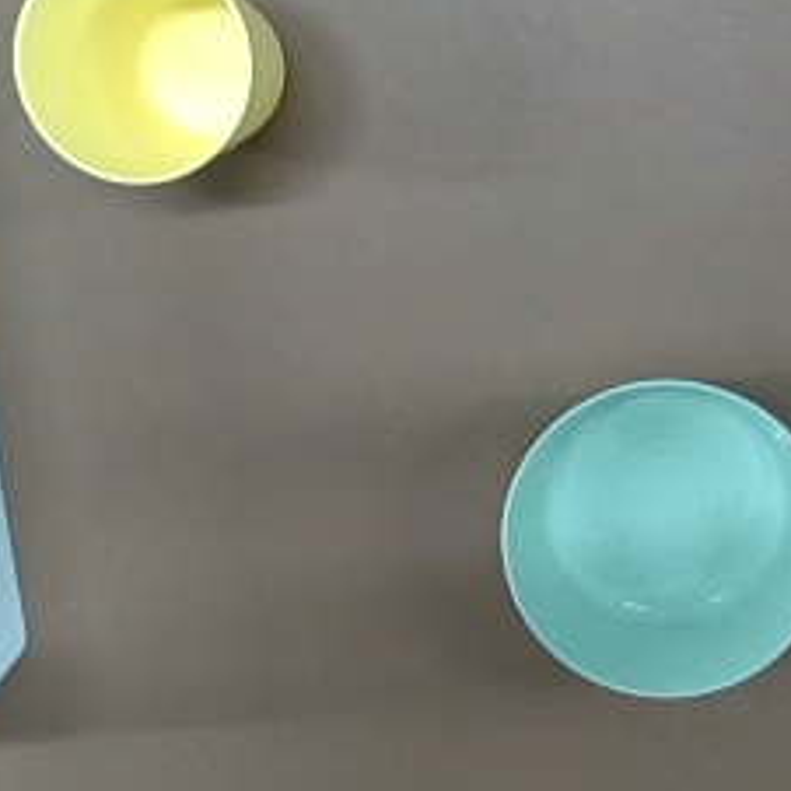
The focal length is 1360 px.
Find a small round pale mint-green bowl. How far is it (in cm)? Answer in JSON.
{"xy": [670, 505], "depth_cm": 53.3}
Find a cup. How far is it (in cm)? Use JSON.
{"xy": [148, 68], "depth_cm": 50.0}
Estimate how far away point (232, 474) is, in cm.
53.9
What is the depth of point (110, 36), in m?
0.48
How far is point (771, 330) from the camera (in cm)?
51.9
